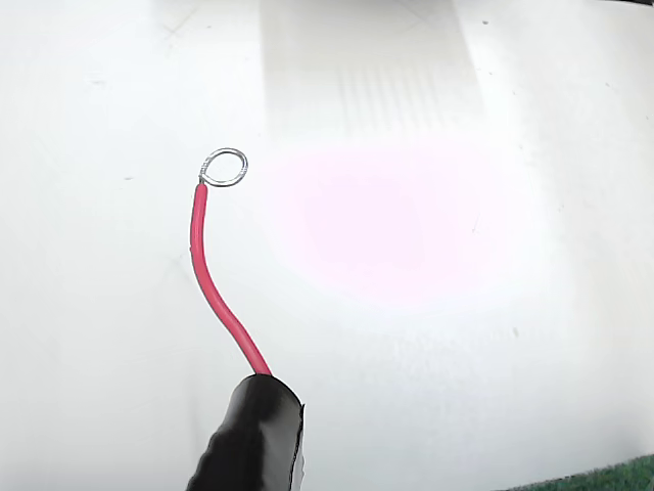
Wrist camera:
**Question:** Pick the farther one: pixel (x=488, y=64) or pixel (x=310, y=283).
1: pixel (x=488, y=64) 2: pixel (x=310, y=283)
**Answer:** 1: pixel (x=488, y=64)

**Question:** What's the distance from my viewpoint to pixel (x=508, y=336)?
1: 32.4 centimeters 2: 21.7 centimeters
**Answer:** 1: 32.4 centimeters

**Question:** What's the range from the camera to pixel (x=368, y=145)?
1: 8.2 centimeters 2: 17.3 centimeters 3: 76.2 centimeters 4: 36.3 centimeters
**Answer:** 4: 36.3 centimeters

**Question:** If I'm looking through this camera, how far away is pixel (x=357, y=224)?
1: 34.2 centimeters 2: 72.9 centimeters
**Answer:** 1: 34.2 centimeters

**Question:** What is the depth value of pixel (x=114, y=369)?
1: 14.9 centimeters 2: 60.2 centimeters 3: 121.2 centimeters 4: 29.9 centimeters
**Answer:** 4: 29.9 centimeters

